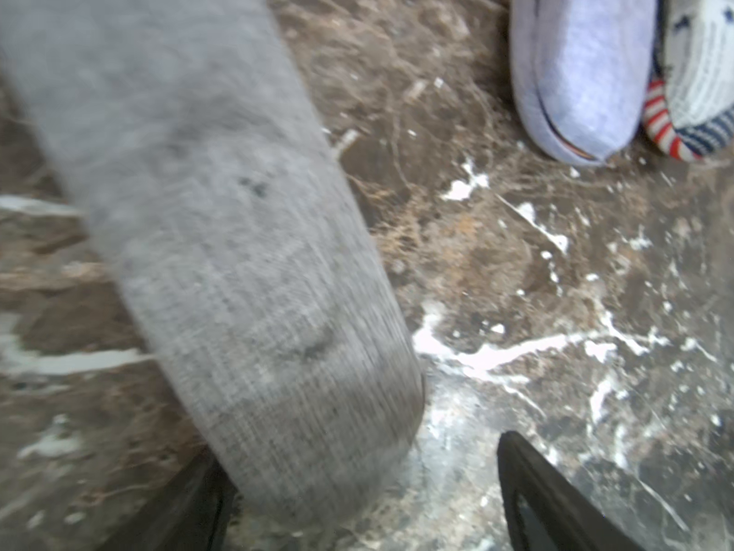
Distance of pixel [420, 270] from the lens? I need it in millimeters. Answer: 123 mm
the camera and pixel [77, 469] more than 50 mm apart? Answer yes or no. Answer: Yes
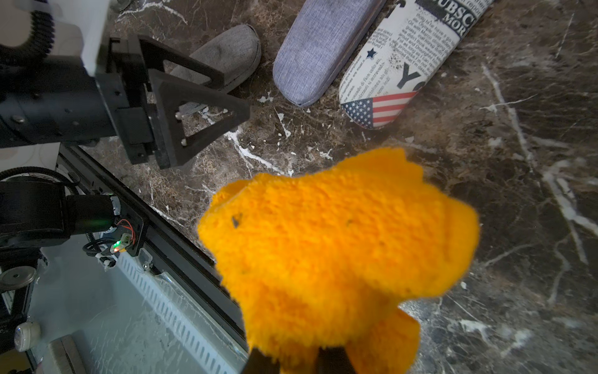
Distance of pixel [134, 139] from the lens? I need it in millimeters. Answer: 157 mm
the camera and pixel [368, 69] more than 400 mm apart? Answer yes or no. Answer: No
